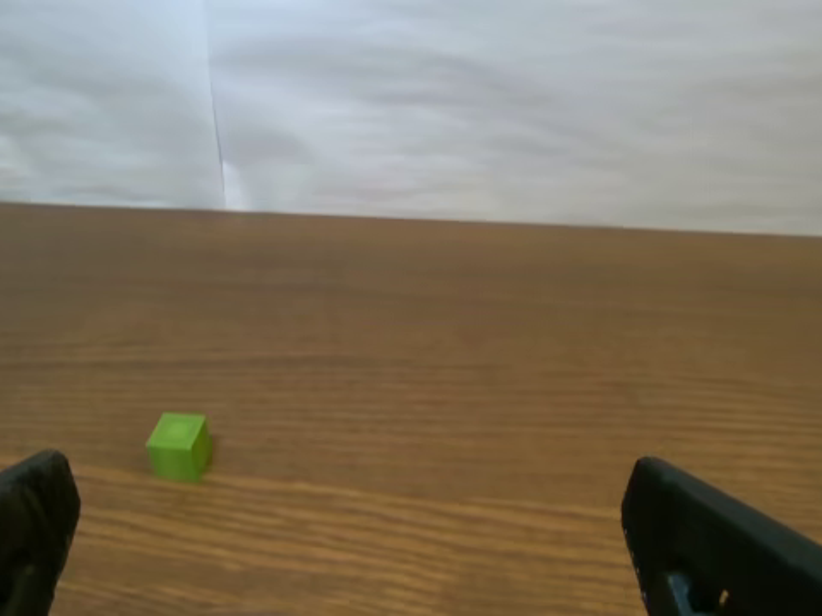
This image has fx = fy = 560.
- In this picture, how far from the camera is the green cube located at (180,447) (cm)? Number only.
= 30.4
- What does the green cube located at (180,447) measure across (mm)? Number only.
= 36
